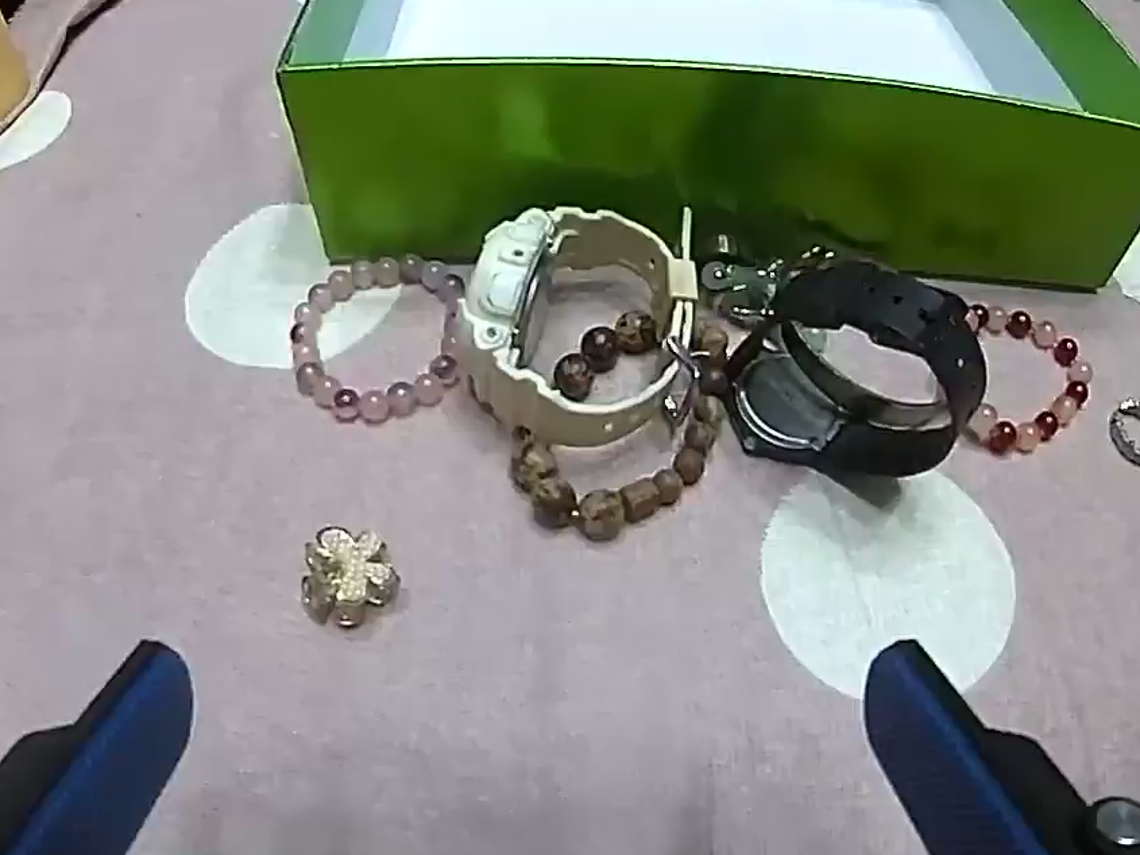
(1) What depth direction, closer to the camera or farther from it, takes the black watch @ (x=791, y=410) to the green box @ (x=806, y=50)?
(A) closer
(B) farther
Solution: B
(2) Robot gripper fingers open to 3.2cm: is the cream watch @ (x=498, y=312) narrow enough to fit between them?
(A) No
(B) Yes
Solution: A
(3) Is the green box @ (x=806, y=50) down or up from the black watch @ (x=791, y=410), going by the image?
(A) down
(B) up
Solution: B
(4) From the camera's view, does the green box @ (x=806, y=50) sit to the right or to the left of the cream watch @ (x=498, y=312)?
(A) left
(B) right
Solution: B
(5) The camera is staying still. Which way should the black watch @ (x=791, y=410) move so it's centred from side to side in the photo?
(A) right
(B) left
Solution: B
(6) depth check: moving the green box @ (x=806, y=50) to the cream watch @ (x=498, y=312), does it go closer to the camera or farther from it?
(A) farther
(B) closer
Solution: B
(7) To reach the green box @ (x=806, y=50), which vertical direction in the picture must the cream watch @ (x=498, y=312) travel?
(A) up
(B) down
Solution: A
